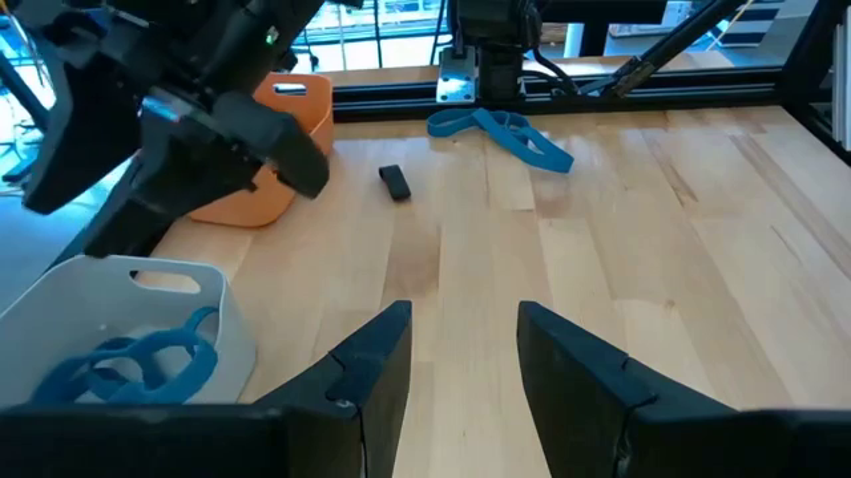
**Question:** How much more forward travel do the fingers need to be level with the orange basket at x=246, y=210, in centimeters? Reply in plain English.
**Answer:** Only counting the approach direction, the orange basket at x=246, y=210 is forward of the fingertip plane by 30.1 cm.

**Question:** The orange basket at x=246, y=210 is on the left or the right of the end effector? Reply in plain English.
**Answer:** Relative to the gripper, the orange basket at x=246, y=210 is on the left.

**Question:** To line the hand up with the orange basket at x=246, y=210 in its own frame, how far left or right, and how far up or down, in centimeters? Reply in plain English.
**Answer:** The sideways and vertical offset from the gripper's axis to the orange basket at x=246, y=210 is 18.7 cm left and 5.6 cm down.

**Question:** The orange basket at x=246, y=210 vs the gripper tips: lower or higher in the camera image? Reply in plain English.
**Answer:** The orange basket at x=246, y=210 is higher in the camera image.

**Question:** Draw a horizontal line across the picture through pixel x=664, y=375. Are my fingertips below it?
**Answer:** No.

